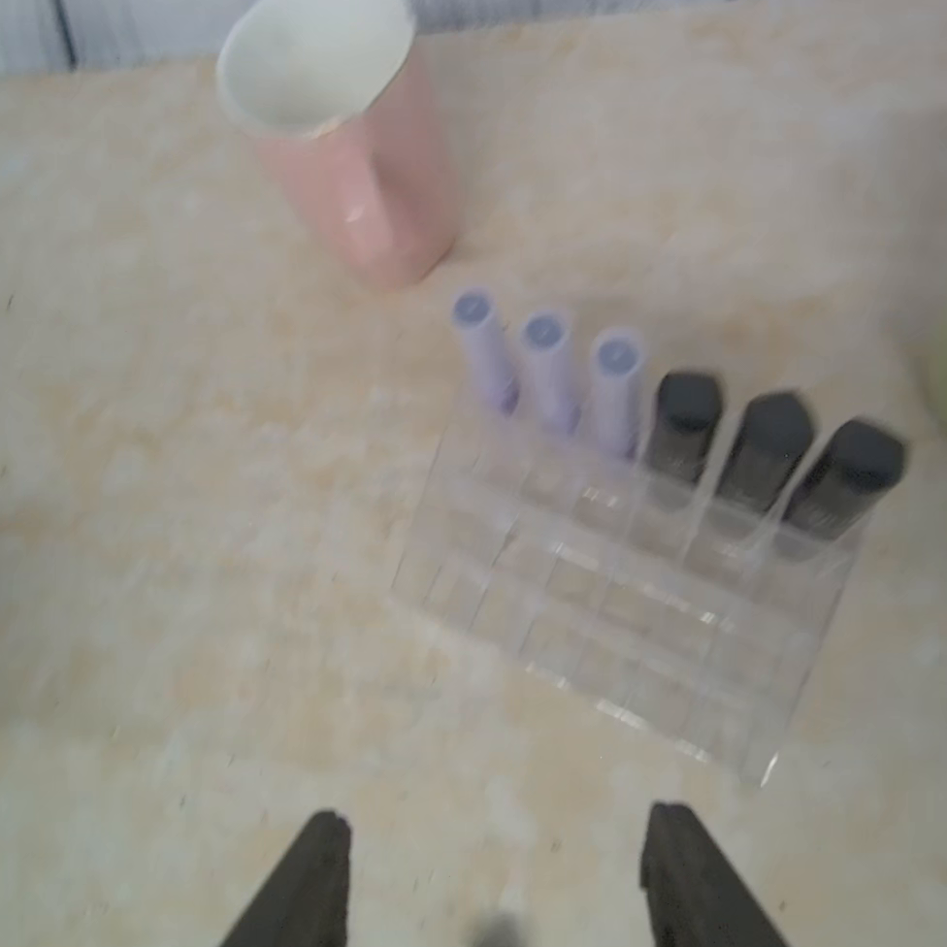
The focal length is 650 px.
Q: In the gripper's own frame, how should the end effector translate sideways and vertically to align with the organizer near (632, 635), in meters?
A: Right by 0.054 m; down by 0.094 m
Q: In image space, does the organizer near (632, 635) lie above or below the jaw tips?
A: Above
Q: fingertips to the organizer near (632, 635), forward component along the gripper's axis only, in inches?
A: 5.7 in
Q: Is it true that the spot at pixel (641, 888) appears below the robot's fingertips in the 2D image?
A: Yes
